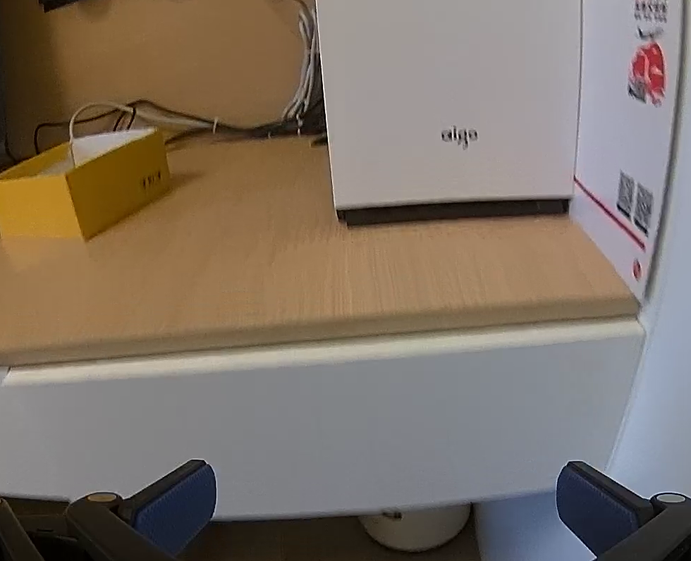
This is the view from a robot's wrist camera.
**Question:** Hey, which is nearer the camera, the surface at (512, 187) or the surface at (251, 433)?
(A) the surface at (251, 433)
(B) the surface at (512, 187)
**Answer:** (A)

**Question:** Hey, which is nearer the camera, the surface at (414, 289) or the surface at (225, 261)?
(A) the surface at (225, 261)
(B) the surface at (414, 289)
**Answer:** (B)

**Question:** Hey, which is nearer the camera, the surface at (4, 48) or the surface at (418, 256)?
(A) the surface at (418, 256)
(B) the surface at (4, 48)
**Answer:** (A)

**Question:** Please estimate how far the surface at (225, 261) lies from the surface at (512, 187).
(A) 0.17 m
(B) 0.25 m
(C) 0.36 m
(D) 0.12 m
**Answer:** (B)

